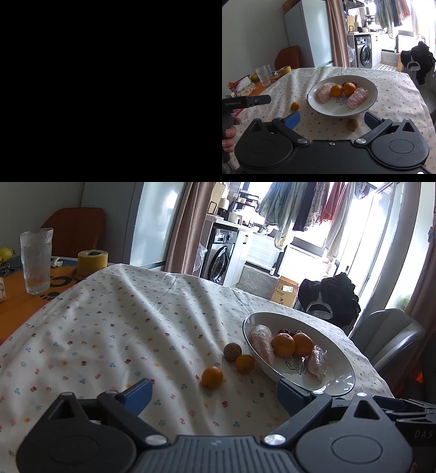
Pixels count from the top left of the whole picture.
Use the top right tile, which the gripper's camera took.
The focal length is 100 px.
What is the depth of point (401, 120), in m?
0.197
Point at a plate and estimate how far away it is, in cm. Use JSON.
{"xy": [337, 108], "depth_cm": 27.7}
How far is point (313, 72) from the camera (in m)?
0.562
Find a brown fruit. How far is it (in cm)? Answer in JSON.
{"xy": [352, 124], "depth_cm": 20.4}
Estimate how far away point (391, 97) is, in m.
0.278
